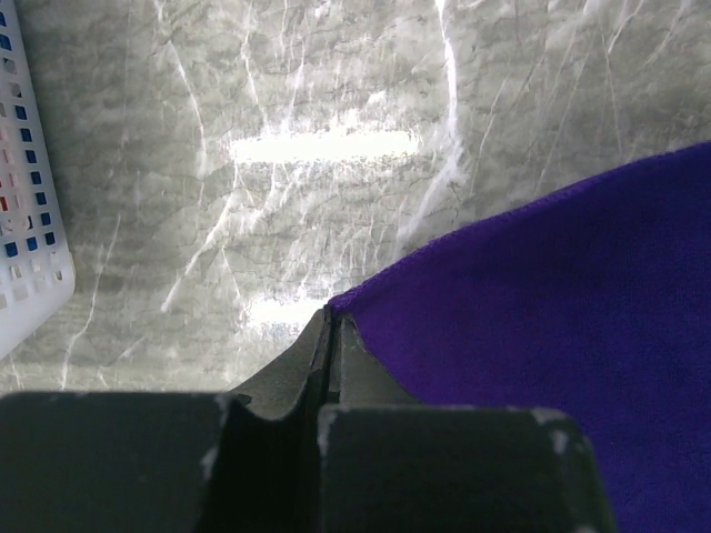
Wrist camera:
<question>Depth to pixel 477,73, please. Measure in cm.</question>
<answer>Around 18 cm.</answer>
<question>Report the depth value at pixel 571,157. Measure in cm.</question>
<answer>Around 18 cm.</answer>
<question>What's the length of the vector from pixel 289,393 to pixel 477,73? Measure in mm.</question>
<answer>Around 162 mm.</answer>
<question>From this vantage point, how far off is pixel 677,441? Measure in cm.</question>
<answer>Around 21 cm.</answer>
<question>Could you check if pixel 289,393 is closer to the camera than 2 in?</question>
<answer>No.</answer>
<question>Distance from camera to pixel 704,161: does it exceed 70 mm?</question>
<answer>Yes.</answer>
